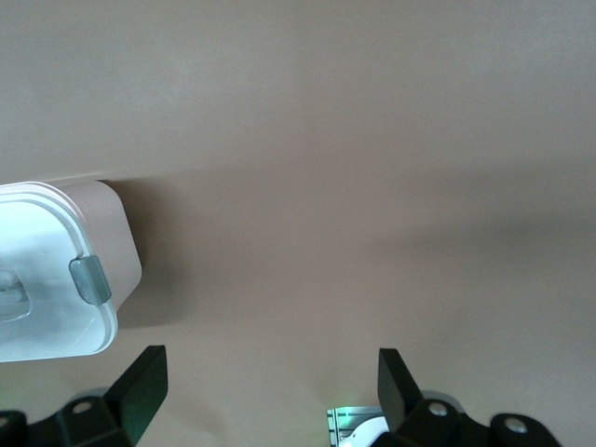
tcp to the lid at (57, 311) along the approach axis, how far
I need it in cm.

Roughly 30.8 centimeters.

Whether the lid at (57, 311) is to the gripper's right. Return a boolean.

False

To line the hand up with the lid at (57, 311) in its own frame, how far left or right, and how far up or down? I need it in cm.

31.1 centimeters left, 9.2 centimeters down.

